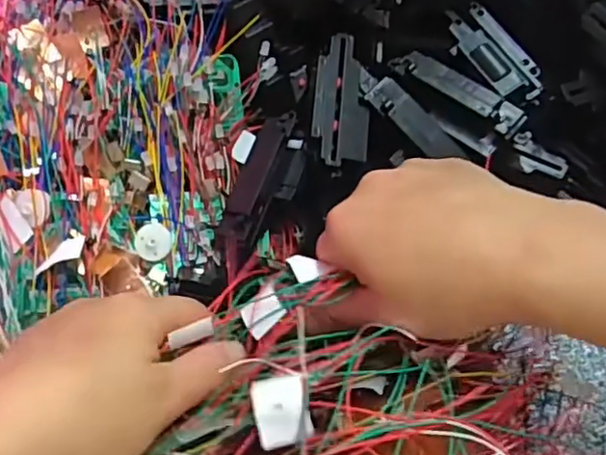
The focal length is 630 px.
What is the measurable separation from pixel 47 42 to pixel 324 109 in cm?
18.6

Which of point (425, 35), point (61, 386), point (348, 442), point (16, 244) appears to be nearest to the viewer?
point (61, 386)

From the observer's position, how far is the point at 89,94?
1.317ft

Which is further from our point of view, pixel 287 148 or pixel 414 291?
pixel 287 148

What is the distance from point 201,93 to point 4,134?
0.416 ft

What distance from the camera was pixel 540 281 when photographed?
225 millimetres

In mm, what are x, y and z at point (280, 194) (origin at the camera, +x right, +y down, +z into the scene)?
(-14, -22, 414)

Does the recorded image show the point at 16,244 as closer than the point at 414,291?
No

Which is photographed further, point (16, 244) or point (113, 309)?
point (16, 244)

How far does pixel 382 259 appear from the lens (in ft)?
0.87

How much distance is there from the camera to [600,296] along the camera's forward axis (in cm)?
22.0

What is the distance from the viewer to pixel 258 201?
40.1cm

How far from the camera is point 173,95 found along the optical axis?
1.355 ft

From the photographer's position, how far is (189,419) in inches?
10.62

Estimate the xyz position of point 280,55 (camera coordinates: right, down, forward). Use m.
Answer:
(-0.015, -0.115, 0.421)

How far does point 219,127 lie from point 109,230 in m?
0.10

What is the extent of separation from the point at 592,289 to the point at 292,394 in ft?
0.38

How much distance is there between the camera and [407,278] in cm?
25.8

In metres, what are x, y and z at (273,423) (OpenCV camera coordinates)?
(-0.012, 0.076, 0.248)

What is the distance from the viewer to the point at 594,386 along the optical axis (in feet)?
1.25

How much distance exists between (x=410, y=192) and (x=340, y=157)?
12.5cm

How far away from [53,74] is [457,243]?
0.29 m

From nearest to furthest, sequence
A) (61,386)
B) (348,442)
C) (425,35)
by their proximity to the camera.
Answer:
(61,386) < (348,442) < (425,35)
